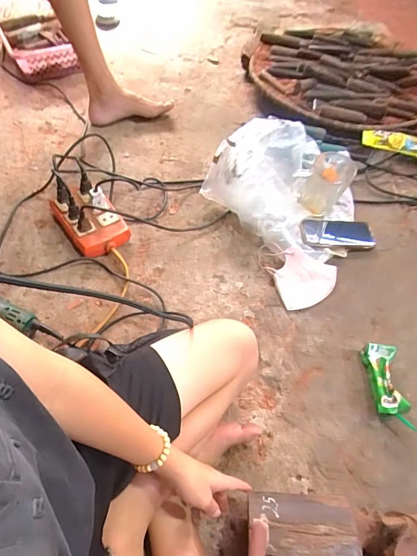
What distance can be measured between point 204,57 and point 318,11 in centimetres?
51.0

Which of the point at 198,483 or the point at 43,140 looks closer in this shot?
the point at 198,483

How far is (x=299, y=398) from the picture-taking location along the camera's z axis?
1.877 feet

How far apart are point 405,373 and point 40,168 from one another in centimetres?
85.2

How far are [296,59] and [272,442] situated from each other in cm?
98.4

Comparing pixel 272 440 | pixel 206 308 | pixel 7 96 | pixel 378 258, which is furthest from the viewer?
pixel 7 96

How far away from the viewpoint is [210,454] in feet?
1.49

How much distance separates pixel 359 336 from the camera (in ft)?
2.11

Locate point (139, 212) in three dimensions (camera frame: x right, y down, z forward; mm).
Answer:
(-157, -136, 782)

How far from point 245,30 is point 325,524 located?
4.527ft

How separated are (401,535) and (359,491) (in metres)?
0.12

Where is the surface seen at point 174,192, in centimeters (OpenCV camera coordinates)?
(-8.3, -18.5, 82.4)

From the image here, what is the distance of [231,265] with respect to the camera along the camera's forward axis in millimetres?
720

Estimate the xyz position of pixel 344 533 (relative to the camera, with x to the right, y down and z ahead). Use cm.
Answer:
(14.6, 27.8, 36.1)

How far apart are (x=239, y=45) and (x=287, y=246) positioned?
0.85 metres

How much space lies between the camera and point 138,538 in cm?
35.5

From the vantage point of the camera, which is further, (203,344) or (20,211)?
(20,211)

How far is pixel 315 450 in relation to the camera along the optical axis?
523 millimetres

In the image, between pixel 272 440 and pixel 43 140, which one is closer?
pixel 272 440

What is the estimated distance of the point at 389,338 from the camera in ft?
2.10

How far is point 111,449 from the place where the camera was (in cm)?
31.6

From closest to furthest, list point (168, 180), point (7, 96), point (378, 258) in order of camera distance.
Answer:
point (378, 258)
point (168, 180)
point (7, 96)

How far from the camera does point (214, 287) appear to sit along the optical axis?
0.69 meters
